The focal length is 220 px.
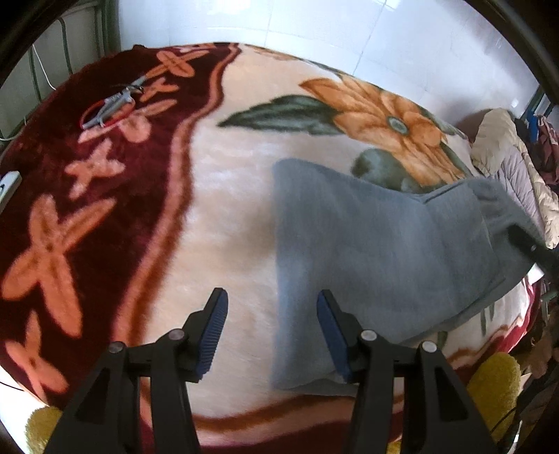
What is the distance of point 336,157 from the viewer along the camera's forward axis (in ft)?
0.876

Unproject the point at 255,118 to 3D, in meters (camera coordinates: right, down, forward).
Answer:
(-0.023, -0.183, 0.289)

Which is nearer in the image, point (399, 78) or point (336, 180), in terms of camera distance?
point (336, 180)

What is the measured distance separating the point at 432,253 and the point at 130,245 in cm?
30.0

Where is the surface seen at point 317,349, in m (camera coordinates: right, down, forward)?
(0.035, 0.082, 0.141)

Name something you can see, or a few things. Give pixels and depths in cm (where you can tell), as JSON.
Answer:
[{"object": "flowered blanket", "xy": [227, 196], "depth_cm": 20.1}, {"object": "white tiled wall", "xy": [314, 31]}]

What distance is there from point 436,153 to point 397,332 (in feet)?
1.734

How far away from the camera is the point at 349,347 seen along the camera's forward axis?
71mm

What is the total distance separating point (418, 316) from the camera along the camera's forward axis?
6.10 inches

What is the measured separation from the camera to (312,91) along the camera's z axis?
15.18 inches

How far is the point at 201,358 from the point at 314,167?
0.191 meters

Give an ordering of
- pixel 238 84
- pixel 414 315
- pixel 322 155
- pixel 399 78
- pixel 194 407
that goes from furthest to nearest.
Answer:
pixel 399 78, pixel 238 84, pixel 322 155, pixel 414 315, pixel 194 407

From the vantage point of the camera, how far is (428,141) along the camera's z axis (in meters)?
0.429

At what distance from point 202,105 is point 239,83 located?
113 mm

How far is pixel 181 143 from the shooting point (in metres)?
0.232

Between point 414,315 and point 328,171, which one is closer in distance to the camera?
point 414,315

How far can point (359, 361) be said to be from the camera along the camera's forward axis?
0.216 feet

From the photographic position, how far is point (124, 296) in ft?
0.443
